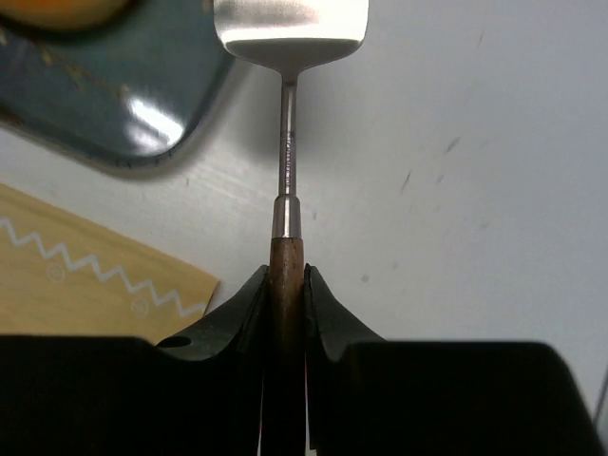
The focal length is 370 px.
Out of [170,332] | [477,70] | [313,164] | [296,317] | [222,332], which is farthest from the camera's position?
[477,70]

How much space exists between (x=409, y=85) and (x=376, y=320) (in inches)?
6.28

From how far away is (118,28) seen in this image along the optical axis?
22.1cm

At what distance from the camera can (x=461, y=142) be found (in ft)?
0.837

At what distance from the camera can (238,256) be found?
0.753 ft

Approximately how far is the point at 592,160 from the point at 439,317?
166mm

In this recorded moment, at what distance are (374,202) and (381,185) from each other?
1.2cm

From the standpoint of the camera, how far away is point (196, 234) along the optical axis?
0.226 m

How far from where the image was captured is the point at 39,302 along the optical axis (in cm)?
20.9

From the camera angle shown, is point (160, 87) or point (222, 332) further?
point (160, 87)

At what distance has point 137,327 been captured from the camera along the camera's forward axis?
0.708 ft

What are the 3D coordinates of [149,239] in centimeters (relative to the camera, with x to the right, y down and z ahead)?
(-9.3, 0.4, 22.2)

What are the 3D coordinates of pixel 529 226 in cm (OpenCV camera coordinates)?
(15.9, -0.5, 26.0)

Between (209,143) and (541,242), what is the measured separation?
0.237m

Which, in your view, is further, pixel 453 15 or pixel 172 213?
pixel 453 15

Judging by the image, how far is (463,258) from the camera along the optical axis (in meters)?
0.252

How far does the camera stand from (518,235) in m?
0.259
